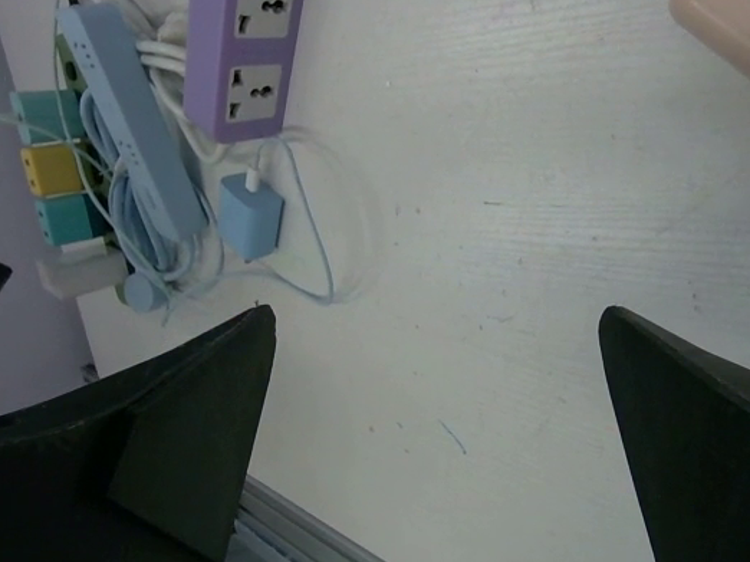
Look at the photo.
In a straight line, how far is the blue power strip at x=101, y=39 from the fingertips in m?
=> approx. 0.336 m
